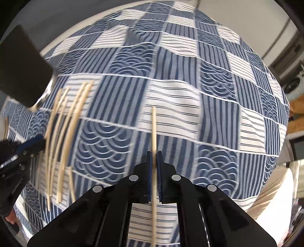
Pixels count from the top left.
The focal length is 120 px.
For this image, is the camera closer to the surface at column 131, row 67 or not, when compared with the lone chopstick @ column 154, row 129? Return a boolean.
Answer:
False
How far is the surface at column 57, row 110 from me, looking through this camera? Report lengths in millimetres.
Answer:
141 mm
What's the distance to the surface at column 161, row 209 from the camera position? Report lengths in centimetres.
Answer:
11.1 cm
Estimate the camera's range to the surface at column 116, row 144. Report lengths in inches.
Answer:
5.1 in
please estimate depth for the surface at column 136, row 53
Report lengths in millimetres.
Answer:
170 mm
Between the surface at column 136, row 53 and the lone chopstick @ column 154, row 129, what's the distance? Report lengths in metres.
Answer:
0.136 m
